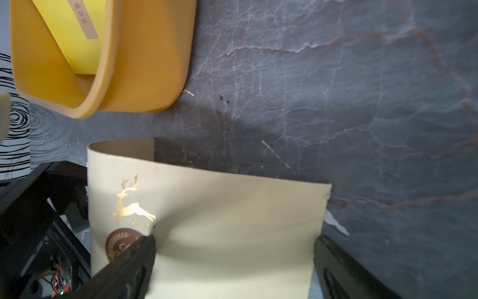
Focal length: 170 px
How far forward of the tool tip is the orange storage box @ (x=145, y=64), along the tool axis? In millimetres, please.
Still 56 mm.

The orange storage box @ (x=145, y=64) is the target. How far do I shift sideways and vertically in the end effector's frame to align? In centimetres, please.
Move 5.8 cm left and 8.5 cm up.

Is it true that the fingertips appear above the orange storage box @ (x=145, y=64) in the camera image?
No.

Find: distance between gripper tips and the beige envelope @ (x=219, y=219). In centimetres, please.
1.8 cm from the fingertips.

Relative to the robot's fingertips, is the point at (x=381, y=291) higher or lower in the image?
In the image, the point at (x=381, y=291) appears lower than the robot's fingertips.

